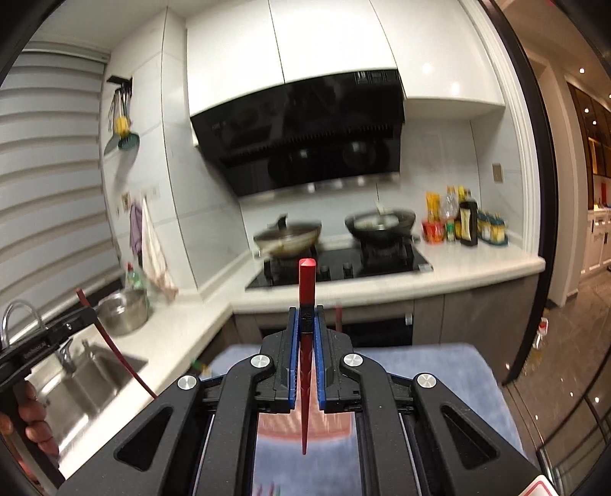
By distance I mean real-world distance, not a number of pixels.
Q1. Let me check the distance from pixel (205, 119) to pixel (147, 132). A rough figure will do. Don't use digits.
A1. Twenty-six centimetres

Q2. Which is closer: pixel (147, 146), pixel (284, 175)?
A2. Pixel (147, 146)

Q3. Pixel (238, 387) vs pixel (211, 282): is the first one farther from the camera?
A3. No

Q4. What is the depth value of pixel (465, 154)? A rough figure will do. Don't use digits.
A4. One hundred six centimetres

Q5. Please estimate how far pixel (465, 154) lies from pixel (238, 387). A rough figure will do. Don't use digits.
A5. One hundred fifty-two centimetres

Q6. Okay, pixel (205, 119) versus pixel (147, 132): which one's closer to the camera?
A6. Pixel (147, 132)

